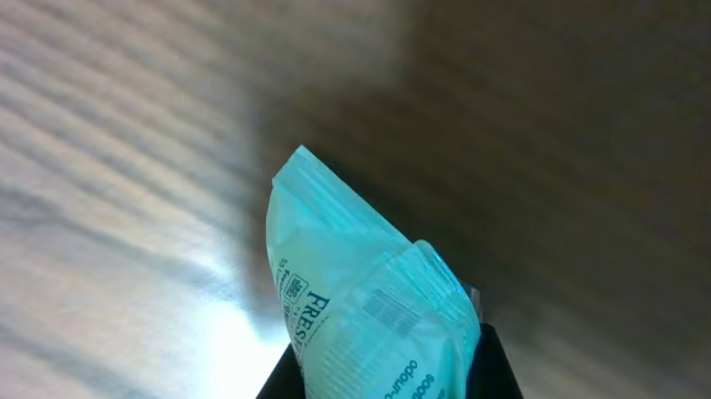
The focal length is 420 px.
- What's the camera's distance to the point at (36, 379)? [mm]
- 117 mm
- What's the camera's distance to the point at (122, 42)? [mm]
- 92 mm
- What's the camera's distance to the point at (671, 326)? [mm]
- 99 mm
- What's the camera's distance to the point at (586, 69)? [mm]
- 87 mm
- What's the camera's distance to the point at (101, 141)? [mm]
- 98 mm
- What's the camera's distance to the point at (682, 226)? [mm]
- 93 mm
